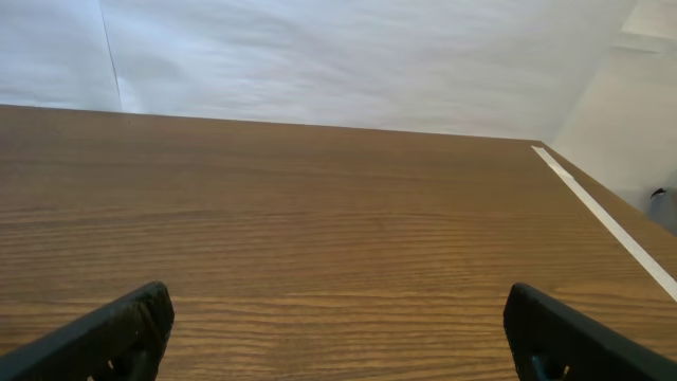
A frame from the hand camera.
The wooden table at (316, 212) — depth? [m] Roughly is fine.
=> Roughly 0.42m
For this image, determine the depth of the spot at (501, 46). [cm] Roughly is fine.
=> Roughly 60cm
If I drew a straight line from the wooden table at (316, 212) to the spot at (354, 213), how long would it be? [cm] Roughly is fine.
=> Roughly 5cm
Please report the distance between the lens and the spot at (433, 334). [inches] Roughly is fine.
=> Roughly 12in
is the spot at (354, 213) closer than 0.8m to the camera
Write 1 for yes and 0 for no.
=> 1
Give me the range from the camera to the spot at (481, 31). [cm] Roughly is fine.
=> Roughly 58cm
